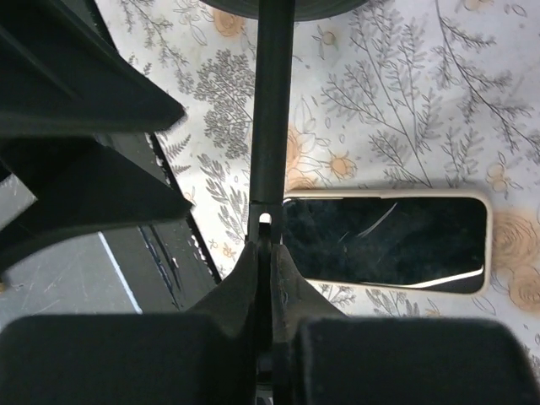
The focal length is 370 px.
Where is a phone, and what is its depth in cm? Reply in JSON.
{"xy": [402, 240], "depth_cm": 25.7}
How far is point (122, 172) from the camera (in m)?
0.22
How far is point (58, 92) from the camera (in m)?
0.13
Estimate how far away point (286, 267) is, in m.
0.11
